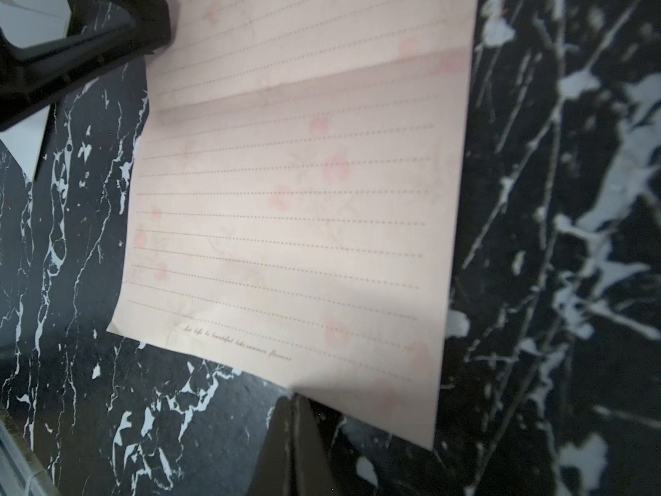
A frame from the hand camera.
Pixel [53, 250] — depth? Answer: 16.1 centimetres
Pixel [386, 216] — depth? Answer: 9.0 centimetres
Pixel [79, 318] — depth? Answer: 14.8 centimetres
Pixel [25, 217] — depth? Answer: 17.7 centimetres
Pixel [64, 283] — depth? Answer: 15.6 centimetres
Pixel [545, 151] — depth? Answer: 7.8 centimetres
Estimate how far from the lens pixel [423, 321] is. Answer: 8.5 centimetres
